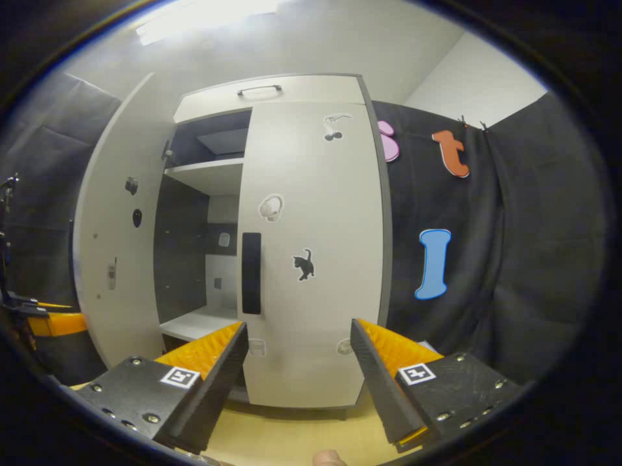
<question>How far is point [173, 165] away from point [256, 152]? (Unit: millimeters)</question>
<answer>261 millimeters</answer>
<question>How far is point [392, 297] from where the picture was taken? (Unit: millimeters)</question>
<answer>712 millimeters</answer>
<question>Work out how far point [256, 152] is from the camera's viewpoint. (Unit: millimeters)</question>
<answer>355 millimeters</answer>
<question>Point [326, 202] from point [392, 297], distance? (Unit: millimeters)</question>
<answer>576 millimeters</answer>
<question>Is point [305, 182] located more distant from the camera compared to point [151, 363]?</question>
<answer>Yes</answer>
